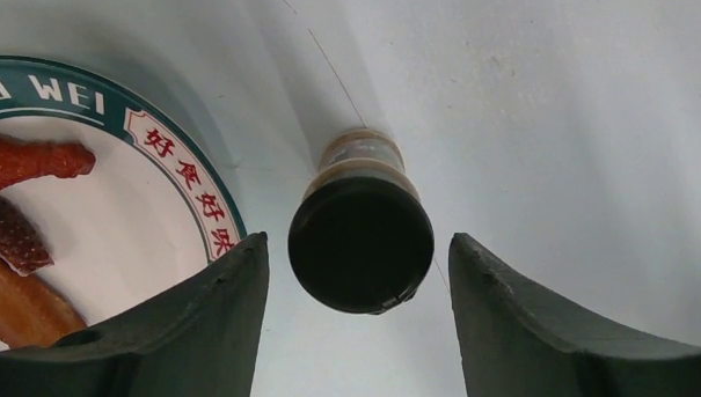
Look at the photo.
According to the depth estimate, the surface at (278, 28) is 0.22 m from the camera.
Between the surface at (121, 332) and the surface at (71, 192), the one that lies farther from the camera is the surface at (71, 192).
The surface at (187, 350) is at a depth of 0.08 m.
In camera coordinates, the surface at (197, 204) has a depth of 0.23 m.
